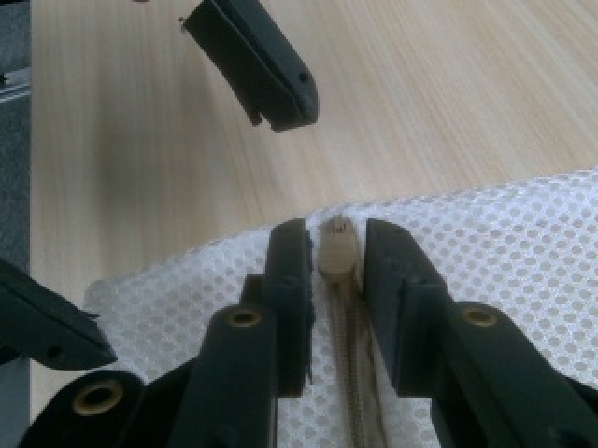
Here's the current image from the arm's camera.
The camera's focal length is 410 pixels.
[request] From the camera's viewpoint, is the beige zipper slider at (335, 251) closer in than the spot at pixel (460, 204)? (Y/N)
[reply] Y.
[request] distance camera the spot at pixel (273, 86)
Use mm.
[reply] Somewhere near 115 mm.
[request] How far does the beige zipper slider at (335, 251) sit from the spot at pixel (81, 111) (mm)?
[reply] roughly 121 mm
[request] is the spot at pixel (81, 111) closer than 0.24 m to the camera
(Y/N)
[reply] Y.
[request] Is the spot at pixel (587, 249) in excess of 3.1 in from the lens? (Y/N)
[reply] Y.
